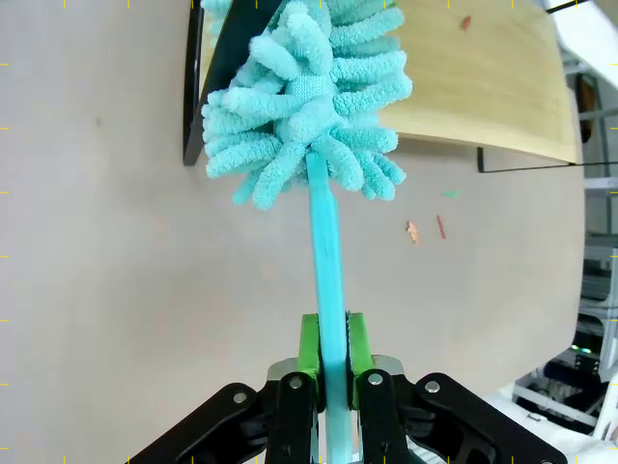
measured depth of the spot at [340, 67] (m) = 0.116
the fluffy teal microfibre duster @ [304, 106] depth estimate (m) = 0.113
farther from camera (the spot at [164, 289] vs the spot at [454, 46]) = spot at [164, 289]
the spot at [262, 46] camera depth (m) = 0.100
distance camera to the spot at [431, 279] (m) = 0.451
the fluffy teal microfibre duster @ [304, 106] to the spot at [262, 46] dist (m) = 0.025
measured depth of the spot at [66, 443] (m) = 0.282
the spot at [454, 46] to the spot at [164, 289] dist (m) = 0.343
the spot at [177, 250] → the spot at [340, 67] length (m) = 0.264
